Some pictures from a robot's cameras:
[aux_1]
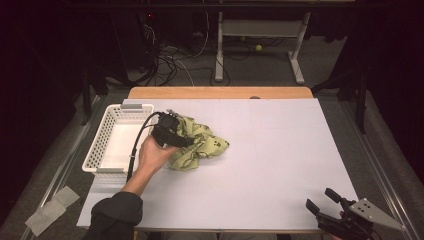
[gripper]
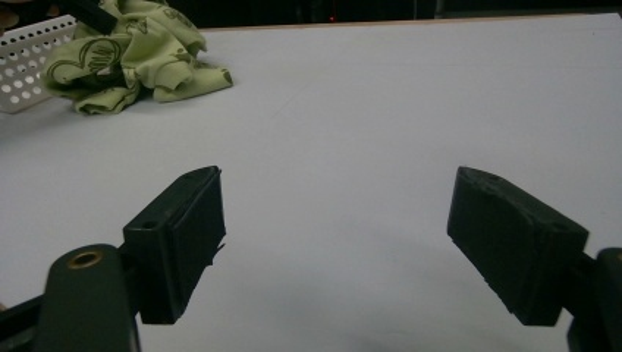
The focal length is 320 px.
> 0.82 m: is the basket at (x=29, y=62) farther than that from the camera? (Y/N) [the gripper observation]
N
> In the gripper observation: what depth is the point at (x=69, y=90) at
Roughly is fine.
Around 0.36 m
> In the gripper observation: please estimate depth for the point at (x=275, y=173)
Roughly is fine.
Around 0.22 m
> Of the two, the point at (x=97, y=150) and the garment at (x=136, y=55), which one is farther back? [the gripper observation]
The garment at (x=136, y=55)
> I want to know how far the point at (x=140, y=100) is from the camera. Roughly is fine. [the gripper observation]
Around 0.38 m
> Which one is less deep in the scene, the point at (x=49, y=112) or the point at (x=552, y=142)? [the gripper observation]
The point at (x=552, y=142)
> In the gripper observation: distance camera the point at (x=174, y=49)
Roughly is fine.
Around 0.35 m
